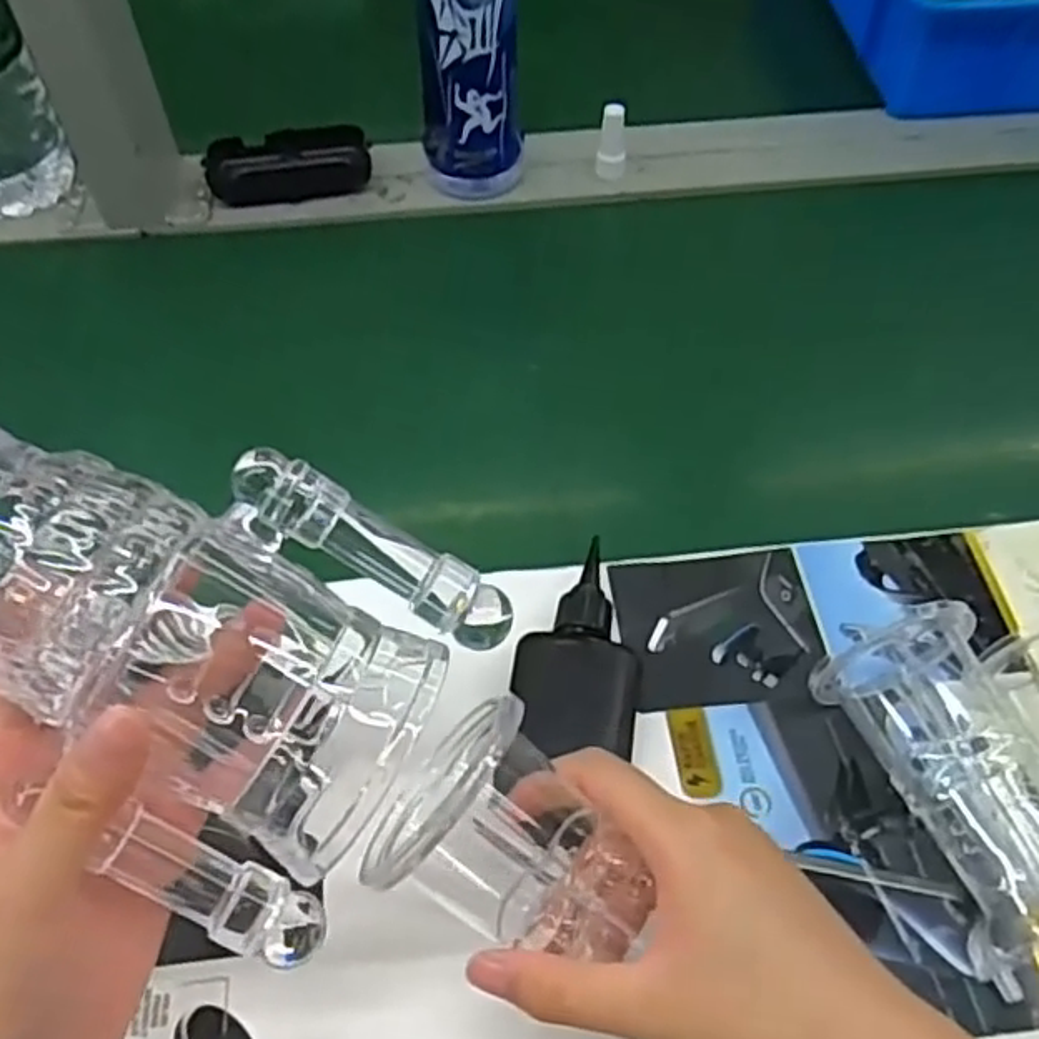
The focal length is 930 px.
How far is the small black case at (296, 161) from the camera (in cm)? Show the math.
Opposite edges: (205, 178), (371, 157)
Physical size: about 11.8 cm
Size in the image = sqrt((371 - 205)^2 + (178 - 157)^2) = 167 px
Depth = focal length * physical size / size in the image = 930 * 11.8 / 167 = 65.7 cm
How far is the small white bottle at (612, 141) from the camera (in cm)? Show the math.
Opposite edges: (616, 102), (608, 180)
Physical size: about 5.4 cm
Size in the image = sqrt((616 - 608)^2 + (180 - 102)^2) = 78 px
Depth = focal length * physical size / size in the image = 930 * 5.4 / 78 = 64.4 cm
